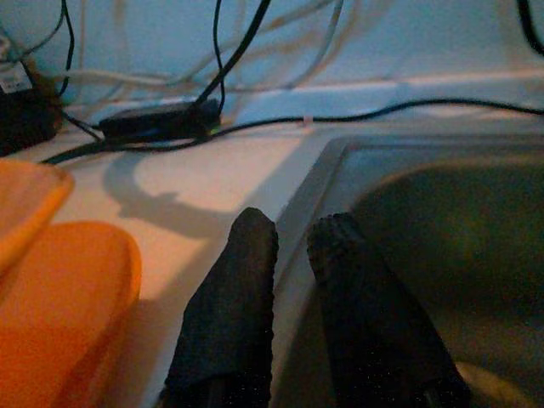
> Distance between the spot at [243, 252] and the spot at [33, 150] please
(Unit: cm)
46 centimeters
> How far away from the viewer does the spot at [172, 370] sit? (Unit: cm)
6 centimeters
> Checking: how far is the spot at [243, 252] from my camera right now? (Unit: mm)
80 millimeters
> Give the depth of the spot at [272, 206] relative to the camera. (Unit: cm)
22 centimeters
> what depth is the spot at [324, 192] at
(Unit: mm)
224 millimeters
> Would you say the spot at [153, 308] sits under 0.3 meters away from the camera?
yes
